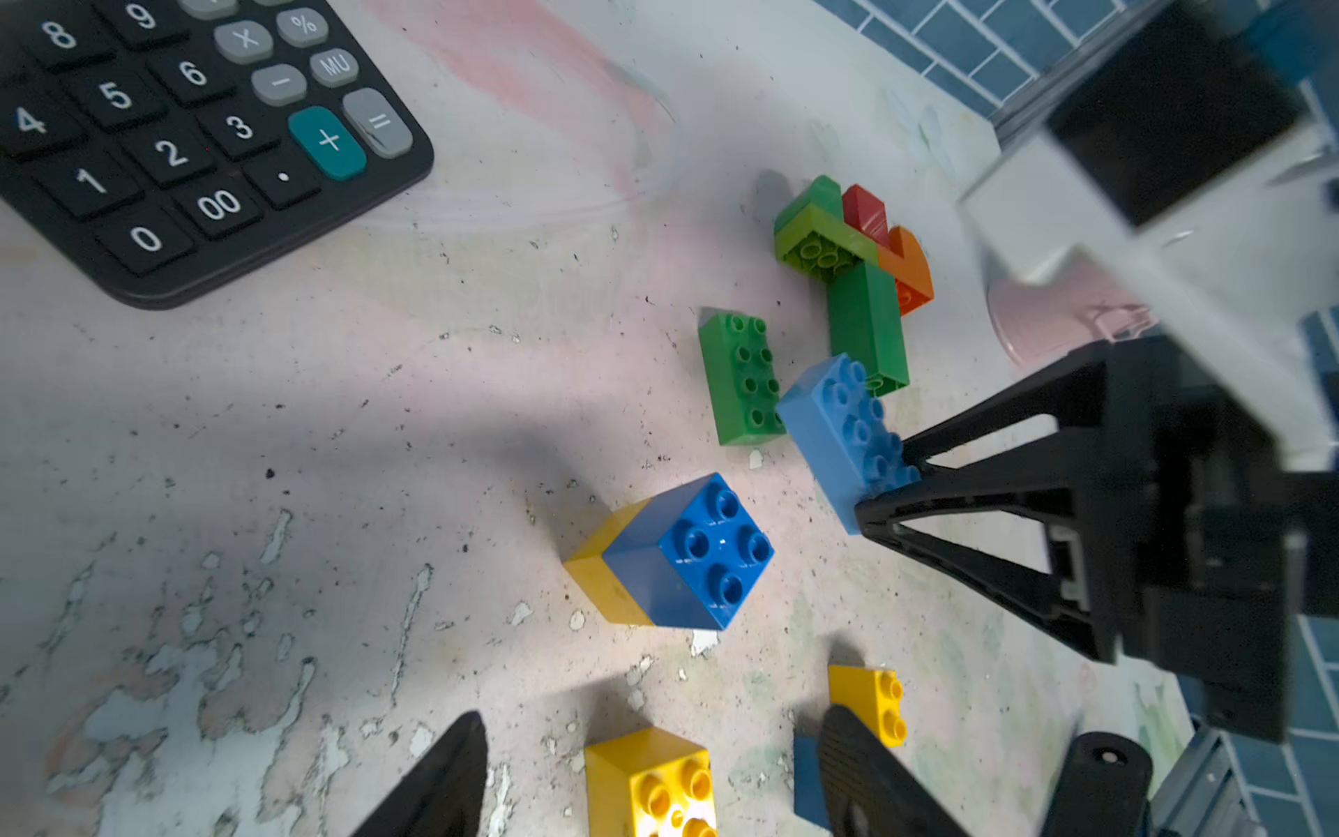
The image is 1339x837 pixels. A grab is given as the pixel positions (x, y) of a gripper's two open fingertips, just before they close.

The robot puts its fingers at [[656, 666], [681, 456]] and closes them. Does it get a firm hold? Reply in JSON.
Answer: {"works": true}

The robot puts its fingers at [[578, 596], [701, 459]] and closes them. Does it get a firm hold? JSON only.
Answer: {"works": true}

